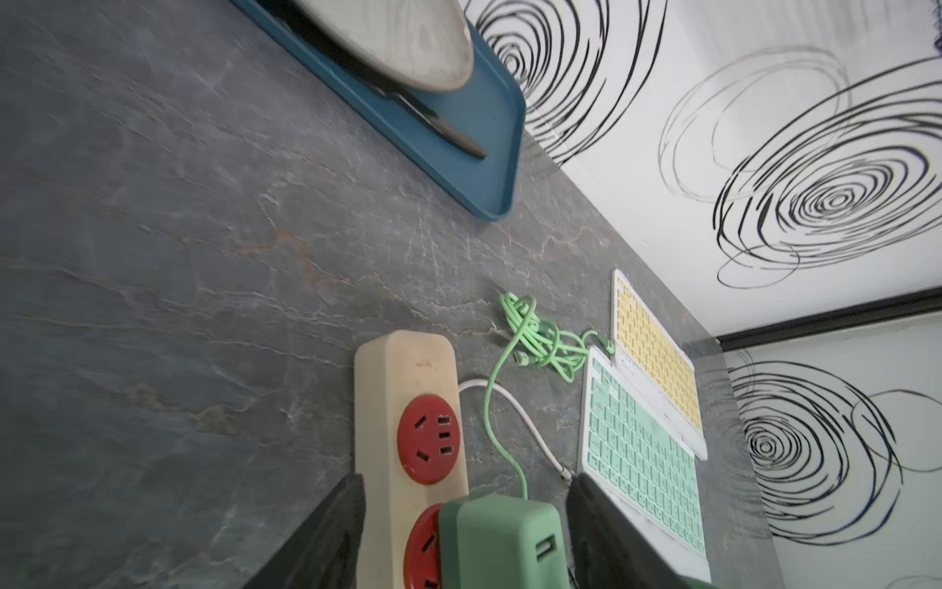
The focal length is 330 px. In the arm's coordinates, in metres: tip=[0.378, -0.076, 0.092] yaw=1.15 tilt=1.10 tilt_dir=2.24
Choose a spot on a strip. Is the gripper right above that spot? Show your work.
Strip: pixel (403, 367)
Spot straight below the gripper: (377, 479)
Gap right in the picture: about 0.008 m
Gap up in the picture: about 0.044 m
Picture right, in the arm's axes = (cos(yaw), sin(yaw)) = (cos(1.15), sin(1.15)) = (0.408, 0.913)
Picture up, in the arm's axes = (-sin(yaw), cos(yaw)) = (-0.913, 0.408)
Move = gap right * picture right + gap up * picture up = 0.008 * (0.408, 0.913) + 0.044 * (-0.913, 0.408) = (-0.037, 0.025) m
New position = tip + move = (0.378, -0.076) + (-0.037, 0.025) = (0.341, -0.051) m
Distance to move = sqrt((-0.037)^2 + 0.025^2) = 0.045 m
Lined up (within 0.02 m)? 0.045 >= 0.02, so no
